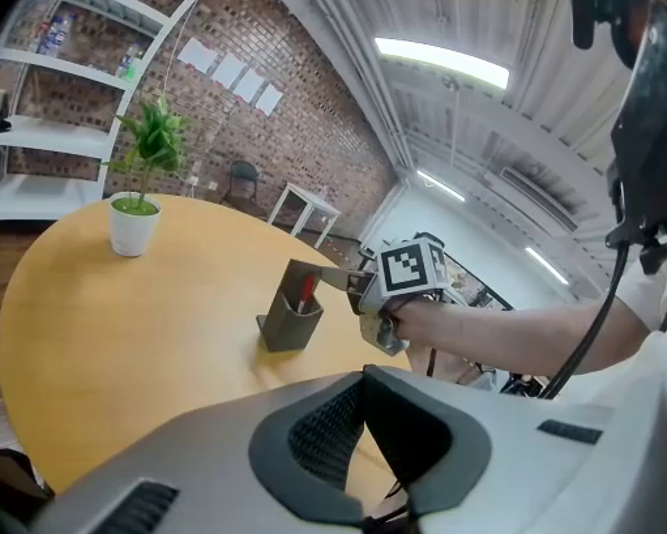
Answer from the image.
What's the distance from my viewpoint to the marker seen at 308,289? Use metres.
0.370 metres
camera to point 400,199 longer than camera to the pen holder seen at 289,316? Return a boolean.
True
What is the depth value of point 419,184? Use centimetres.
456.5 centimetres
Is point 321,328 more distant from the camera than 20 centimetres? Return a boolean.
True
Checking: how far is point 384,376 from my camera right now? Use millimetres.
86 millimetres
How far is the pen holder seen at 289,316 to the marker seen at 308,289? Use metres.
0.066 metres
